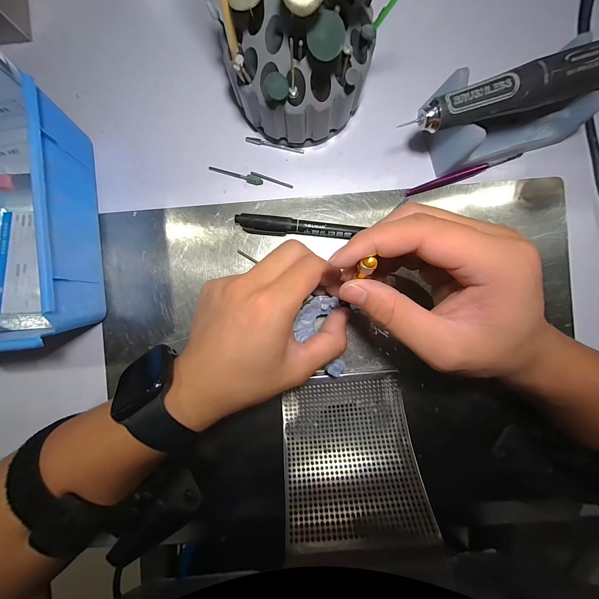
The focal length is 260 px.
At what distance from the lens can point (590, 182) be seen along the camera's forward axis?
21.6cm

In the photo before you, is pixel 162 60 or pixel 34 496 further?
pixel 162 60

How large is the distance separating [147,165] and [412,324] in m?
0.24

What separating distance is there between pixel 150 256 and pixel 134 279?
2.4 centimetres

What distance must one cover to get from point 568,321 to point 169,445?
1.060 ft

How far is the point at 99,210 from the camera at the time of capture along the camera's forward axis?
21.8 cm

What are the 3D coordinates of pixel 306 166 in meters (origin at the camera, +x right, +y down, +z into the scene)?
(0.006, -0.113, 0.218)

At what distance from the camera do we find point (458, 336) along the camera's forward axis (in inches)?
5.10

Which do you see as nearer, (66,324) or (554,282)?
(66,324)

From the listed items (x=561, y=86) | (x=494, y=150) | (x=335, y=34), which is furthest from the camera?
(x=494, y=150)

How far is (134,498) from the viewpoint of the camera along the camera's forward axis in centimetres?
17.9

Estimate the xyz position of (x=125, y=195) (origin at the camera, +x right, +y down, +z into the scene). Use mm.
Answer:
(-149, -88, 220)

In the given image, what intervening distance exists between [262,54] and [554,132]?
0.754 feet

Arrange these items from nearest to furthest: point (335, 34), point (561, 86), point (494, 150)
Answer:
point (335, 34), point (561, 86), point (494, 150)

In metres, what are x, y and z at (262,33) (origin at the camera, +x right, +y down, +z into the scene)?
(-0.022, -0.156, 0.151)

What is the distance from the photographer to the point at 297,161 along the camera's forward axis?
0.715 feet

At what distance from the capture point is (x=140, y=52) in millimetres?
226

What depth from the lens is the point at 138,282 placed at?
0.22 meters

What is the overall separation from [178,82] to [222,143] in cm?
6.9

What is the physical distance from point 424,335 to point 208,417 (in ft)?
0.44

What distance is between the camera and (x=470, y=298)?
128mm

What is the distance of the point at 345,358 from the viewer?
0.713 ft

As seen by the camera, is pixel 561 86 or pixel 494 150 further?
pixel 494 150
